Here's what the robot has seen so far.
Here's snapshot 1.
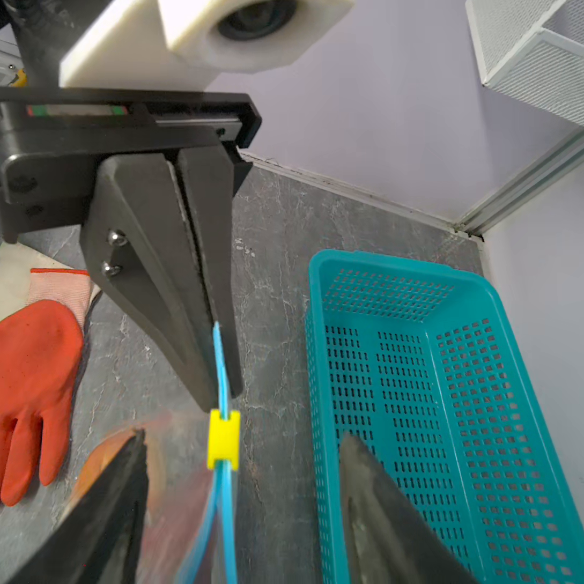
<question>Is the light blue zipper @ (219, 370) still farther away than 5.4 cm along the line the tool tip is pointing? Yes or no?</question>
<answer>No.</answer>
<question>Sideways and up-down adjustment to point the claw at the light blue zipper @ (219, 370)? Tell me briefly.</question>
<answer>0.6 cm to the left and 0.7 cm up should do it.</answer>
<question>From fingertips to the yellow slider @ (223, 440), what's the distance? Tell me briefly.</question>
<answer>0.7 cm.</answer>
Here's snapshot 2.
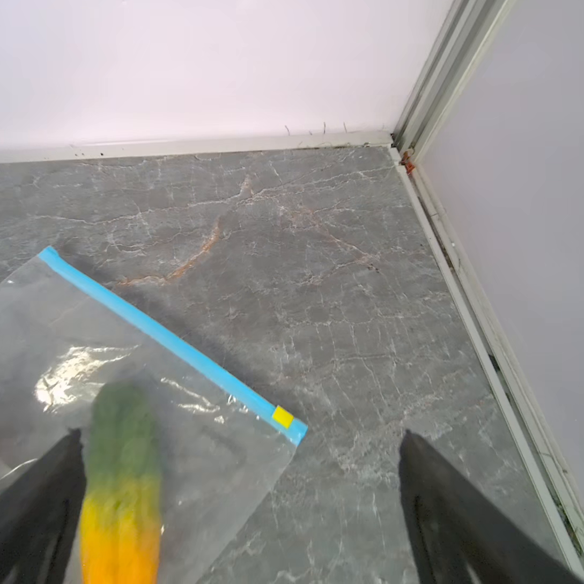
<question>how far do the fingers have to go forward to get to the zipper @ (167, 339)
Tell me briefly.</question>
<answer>I'd say 18.0 cm.</answer>
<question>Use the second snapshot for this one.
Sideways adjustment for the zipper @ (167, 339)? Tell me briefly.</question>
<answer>My estimate is 6.0 cm to the left.</answer>
